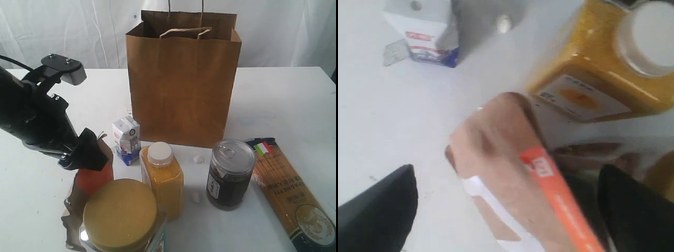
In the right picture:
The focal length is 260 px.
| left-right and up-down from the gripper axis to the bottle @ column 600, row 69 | 6.1 cm right / 4.0 cm up |
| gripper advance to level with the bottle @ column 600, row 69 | 7.0 cm |
